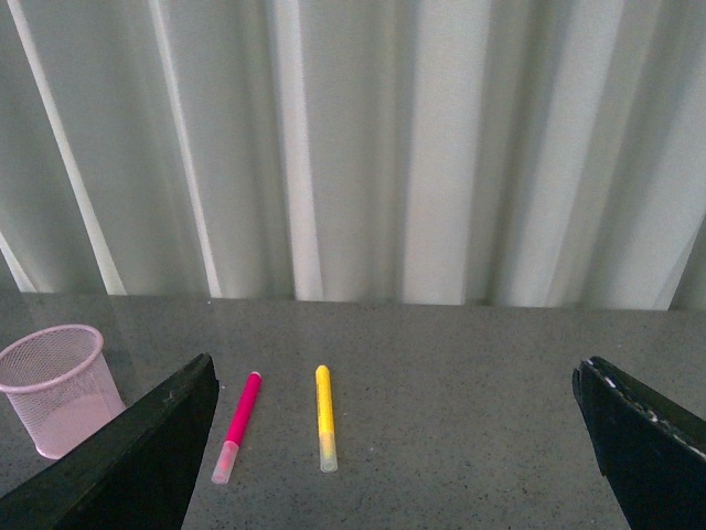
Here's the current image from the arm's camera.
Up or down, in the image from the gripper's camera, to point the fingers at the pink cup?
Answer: down
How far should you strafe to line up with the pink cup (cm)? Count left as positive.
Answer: 27.0
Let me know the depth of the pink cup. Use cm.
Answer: 37.5
